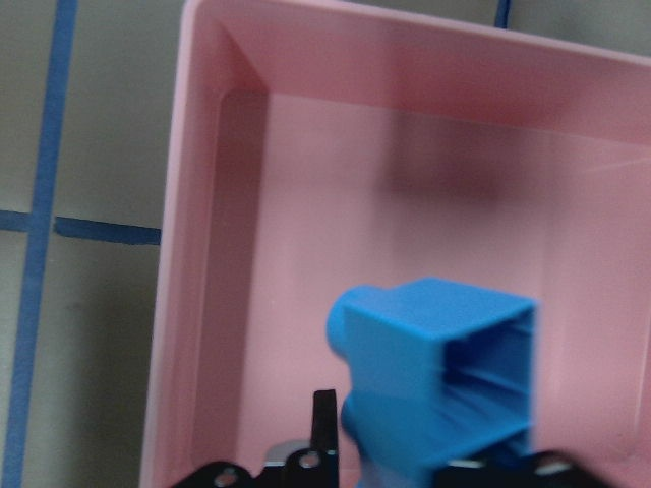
For the box @ (358,144) versus the blue block, the item nearer the tool tip is the blue block.
